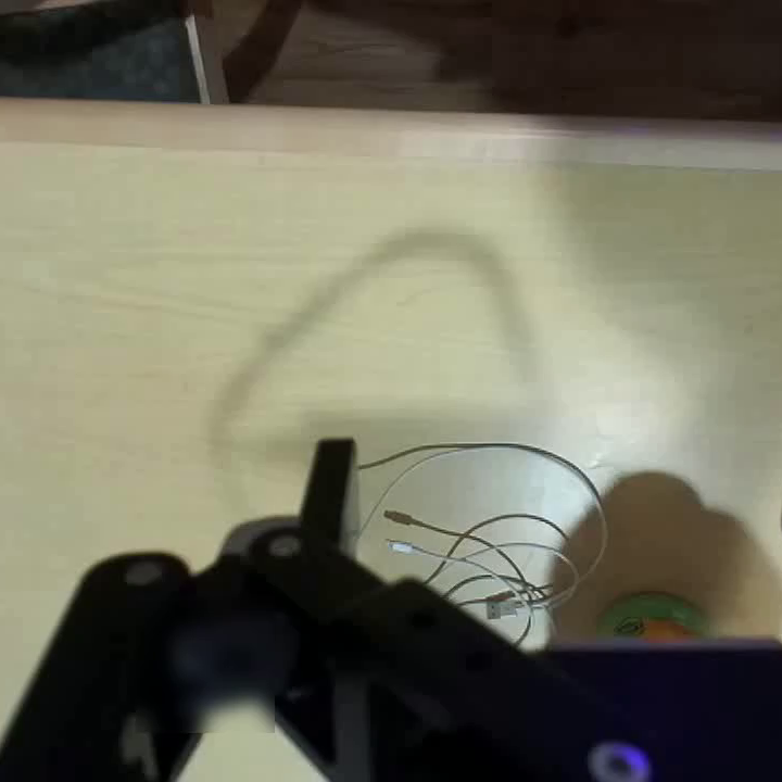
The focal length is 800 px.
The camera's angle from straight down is 27°.
